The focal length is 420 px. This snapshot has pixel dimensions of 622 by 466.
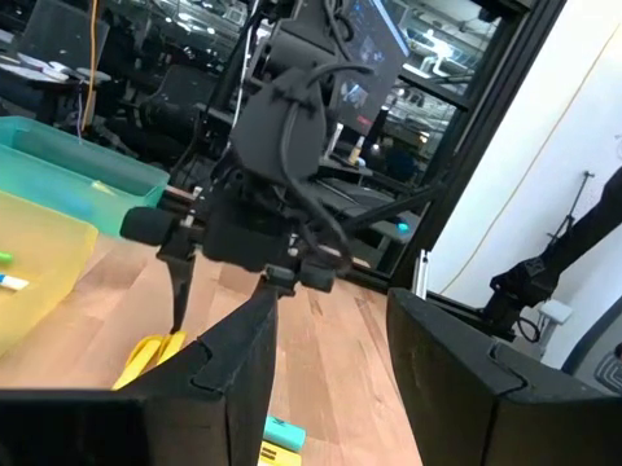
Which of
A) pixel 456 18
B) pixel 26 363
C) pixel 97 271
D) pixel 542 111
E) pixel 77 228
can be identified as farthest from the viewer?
pixel 456 18

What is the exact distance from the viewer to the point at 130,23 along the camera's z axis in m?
2.867

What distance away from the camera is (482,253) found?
3197 millimetres

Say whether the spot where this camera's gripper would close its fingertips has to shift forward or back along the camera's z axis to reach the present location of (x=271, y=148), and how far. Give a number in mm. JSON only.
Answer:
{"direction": "forward", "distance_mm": 179}

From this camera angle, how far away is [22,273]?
39.6 cm

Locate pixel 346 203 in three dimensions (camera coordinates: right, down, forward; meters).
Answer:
(0.100, -0.083, 1.211)

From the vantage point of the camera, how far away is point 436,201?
771mm

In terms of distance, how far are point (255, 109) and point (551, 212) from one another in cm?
355.3

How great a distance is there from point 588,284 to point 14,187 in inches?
137.19

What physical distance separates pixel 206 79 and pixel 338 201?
7.278 ft

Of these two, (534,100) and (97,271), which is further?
(534,100)

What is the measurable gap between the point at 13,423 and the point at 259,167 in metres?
0.260

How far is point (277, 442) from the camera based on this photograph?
33.2 cm

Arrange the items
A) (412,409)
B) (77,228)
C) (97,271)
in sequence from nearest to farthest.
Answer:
(412,409), (77,228), (97,271)

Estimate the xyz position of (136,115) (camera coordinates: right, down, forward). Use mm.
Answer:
(-1271, -854, 3005)

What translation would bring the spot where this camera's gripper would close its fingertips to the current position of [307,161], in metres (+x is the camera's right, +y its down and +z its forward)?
(-0.009, -0.071, 0.186)

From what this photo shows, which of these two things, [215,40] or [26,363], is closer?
[26,363]

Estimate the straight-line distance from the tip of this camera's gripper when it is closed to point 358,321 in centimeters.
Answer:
55.1

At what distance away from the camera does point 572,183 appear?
3.244m

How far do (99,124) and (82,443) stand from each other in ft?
10.483

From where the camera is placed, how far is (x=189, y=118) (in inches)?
118.27

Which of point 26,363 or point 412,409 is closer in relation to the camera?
point 412,409

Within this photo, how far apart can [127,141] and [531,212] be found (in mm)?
2963

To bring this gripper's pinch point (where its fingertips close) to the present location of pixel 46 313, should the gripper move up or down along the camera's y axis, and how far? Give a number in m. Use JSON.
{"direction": "down", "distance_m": 0.051}

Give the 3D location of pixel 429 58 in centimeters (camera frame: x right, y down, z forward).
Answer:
(95.3, -140.8, 342.5)

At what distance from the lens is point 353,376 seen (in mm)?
491

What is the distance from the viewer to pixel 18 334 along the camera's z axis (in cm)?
30.9
